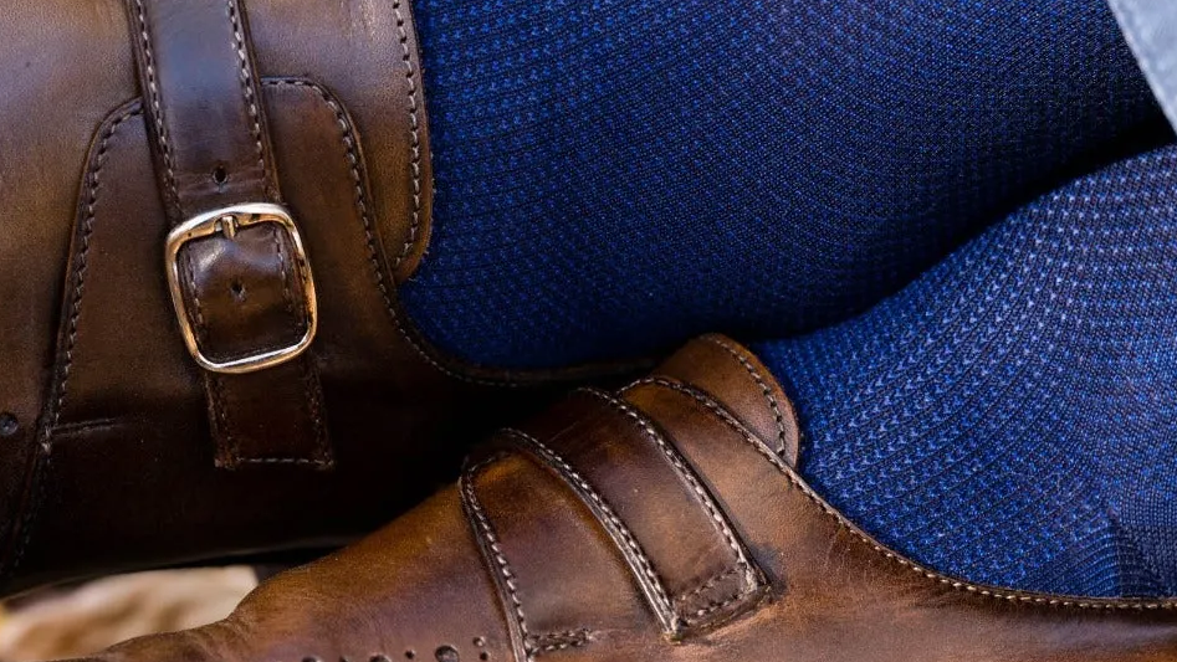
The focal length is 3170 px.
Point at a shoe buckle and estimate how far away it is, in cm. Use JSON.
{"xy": [228, 231], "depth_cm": 42.6}
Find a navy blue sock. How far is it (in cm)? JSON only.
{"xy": [1105, 410], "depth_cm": 43.7}
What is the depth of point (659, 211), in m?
0.461
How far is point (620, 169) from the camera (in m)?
0.462
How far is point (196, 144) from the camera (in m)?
0.425
